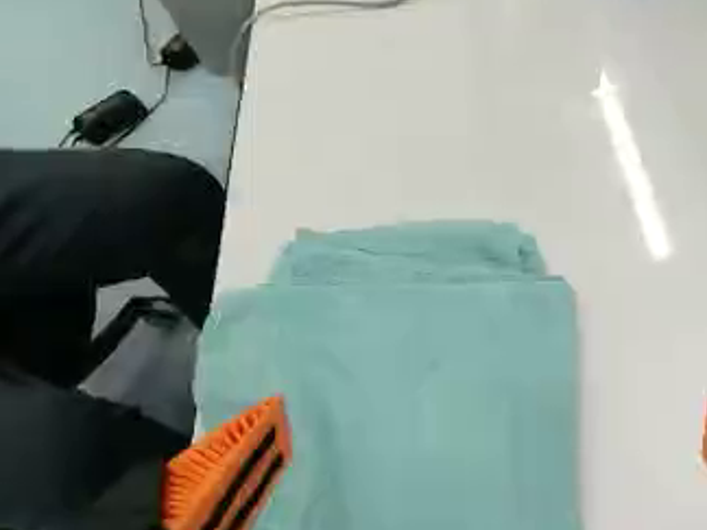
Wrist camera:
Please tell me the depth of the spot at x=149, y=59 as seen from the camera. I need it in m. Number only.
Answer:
1.914
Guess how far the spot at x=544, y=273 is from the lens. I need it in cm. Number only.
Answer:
28.5
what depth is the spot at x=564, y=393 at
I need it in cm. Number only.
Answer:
24.0
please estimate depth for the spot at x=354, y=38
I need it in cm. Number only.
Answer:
45.3
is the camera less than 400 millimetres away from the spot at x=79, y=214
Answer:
no
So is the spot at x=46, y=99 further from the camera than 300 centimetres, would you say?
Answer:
no
